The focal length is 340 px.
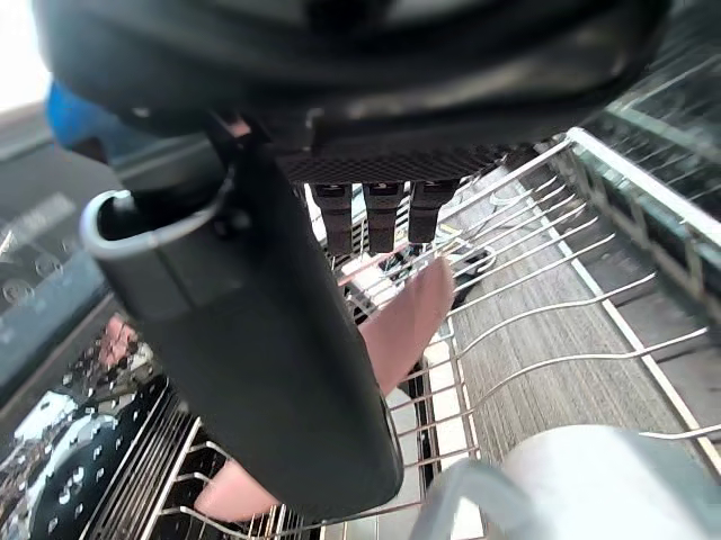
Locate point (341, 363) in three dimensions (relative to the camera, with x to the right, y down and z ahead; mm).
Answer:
(-4, 18, 70)

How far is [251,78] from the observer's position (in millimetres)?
47

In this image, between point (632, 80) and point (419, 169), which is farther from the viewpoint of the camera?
point (419, 169)

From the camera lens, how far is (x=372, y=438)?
0.264ft

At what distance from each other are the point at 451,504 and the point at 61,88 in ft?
0.370

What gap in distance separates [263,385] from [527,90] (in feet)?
0.213

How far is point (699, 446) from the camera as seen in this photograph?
0.151m

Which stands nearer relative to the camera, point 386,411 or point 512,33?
point 512,33

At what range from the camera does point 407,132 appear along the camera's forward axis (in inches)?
2.22

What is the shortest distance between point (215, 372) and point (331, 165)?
0.158ft

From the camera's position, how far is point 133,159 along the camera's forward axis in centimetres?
4.9

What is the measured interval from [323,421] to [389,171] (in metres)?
0.057

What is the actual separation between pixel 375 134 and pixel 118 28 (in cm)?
3.6

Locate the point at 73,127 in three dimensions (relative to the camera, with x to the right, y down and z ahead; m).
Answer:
(-0.041, -0.021, 0.048)

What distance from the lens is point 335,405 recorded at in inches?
2.81

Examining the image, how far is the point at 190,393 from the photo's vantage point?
61 mm

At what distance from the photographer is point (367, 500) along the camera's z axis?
3.43 inches

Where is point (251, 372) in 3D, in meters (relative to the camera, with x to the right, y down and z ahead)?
(-0.020, 0.018, 0.061)

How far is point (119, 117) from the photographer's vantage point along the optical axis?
0.048 meters

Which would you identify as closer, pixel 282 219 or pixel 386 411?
pixel 282 219
